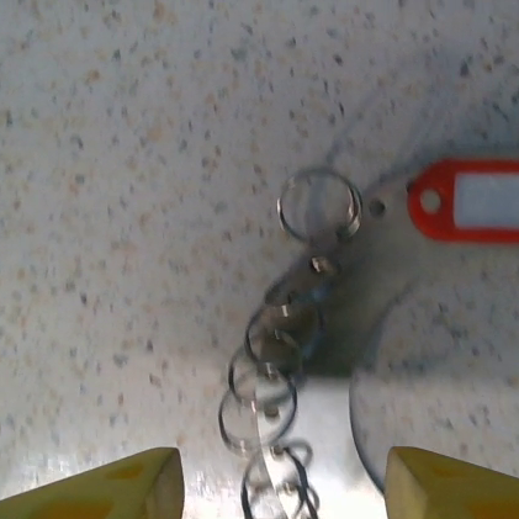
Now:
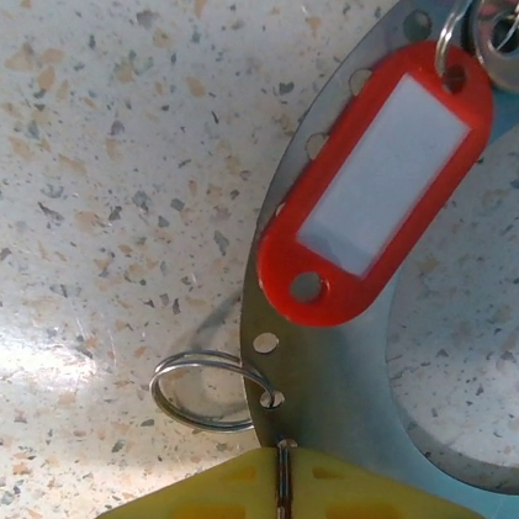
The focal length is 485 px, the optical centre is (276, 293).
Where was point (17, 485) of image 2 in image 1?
out of view
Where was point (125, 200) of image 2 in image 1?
[2, 422]
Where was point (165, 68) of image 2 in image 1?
[12, 353]
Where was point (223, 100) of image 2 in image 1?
[42, 364]
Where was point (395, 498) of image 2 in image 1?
on the gripper
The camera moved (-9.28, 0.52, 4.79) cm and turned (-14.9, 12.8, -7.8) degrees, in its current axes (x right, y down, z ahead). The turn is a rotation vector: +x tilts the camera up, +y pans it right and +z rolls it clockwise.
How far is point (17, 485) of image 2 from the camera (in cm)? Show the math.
Same point in image 1: out of view, so can't triangulate
Estimated depth ≈ 9.7 cm
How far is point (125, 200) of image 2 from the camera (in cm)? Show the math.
Same point in image 1: (2, 422)
Lens distortion: small
With the camera's turn undone = (2, 422) rotated by (14.9, -12.8, 7.8) degrees = (-163, 252)
Disparity in x = -163 - 125 = -288 px
Pixels from centre = -163 - 276 = -439 px
Depth = (focal length * move right - pixels from centre * move ahead) / disparity = (485 * (-9.28) - (-439) * 4.79) / (-288) = (-4500.8 - (-2102.81)) / (-288) = -2397.99 / (-288) = 8.3 cm
